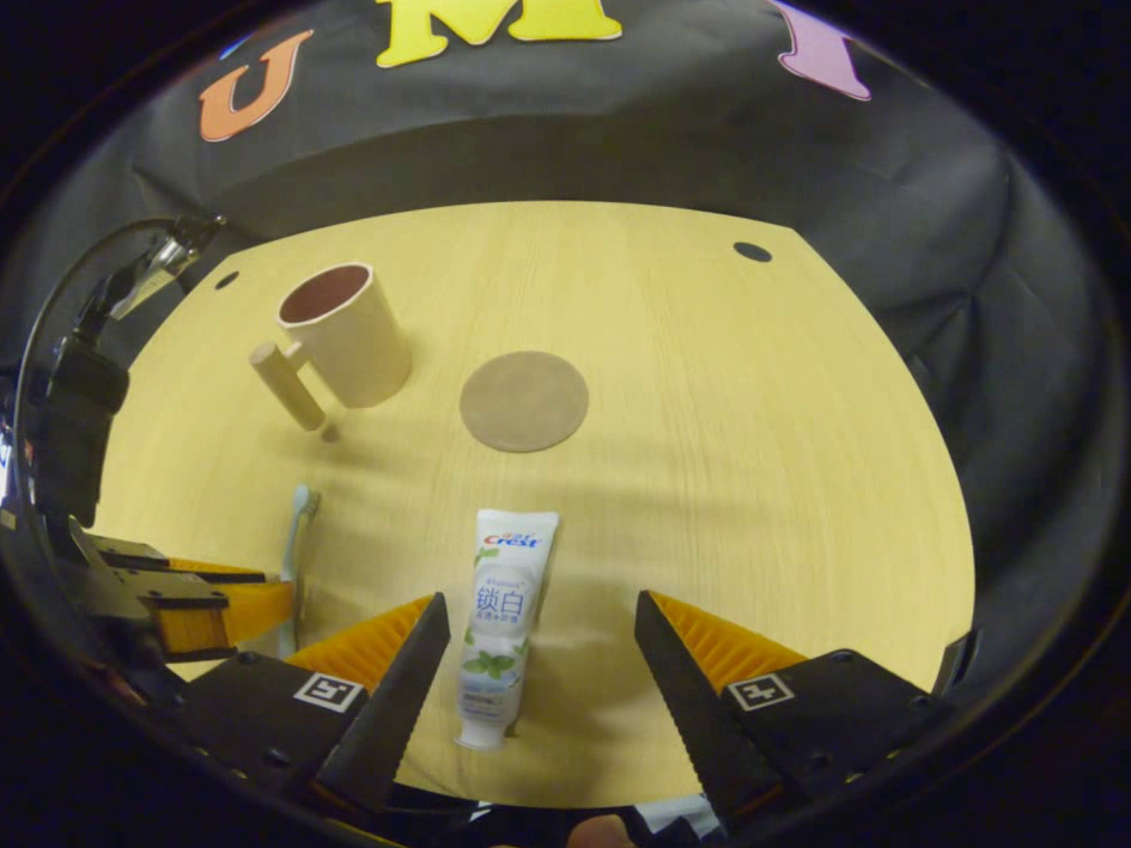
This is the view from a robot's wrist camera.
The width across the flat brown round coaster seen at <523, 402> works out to 8.6cm.
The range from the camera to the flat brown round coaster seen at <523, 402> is 25.1cm.
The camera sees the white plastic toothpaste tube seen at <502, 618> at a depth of 14.7cm.
